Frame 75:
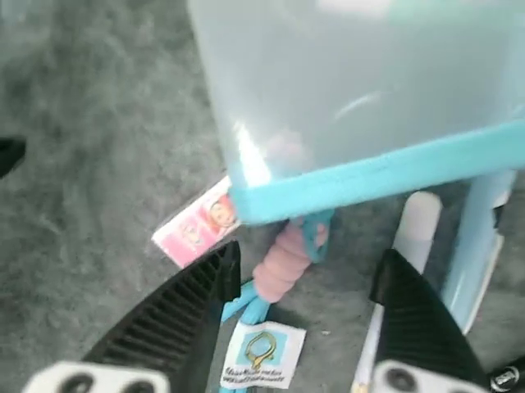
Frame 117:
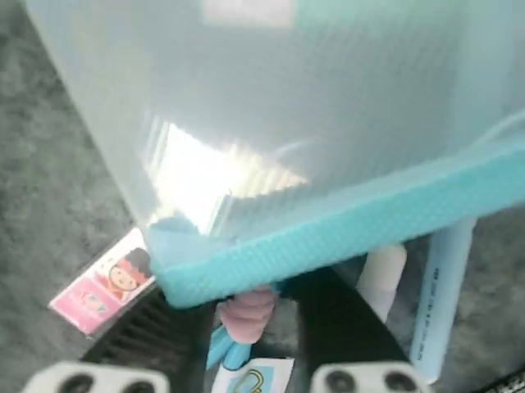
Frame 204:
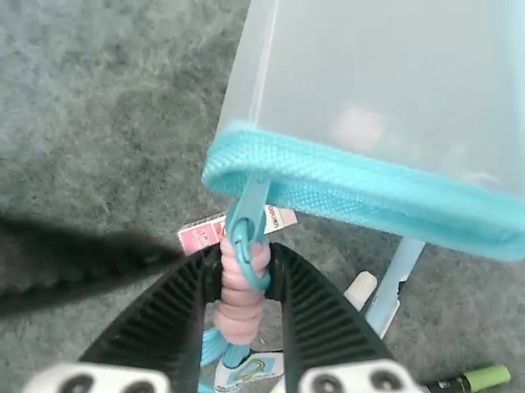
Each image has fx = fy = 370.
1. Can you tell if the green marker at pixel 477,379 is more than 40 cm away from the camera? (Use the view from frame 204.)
No.
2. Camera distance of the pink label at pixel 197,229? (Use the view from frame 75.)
The distance between the camera and the pink label at pixel 197,229 comes out to 12.4 cm.
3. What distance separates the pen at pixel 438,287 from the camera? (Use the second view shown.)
Along the camera's viewing axis, the pen at pixel 438,287 is 11.7 cm out.
